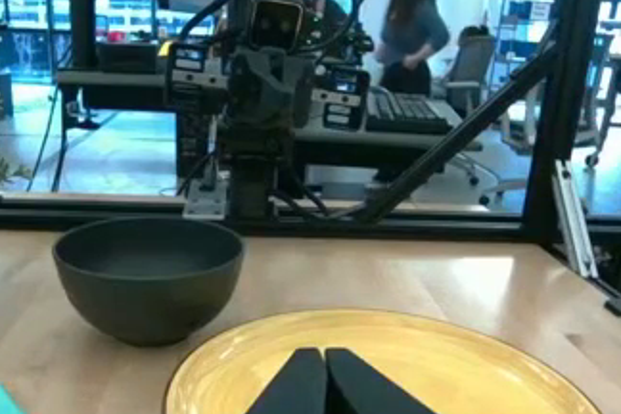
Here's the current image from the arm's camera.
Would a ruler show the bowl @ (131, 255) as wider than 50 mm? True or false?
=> True.
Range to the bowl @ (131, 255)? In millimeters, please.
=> 559 mm.
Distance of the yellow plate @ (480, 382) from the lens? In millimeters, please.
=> 438 mm.
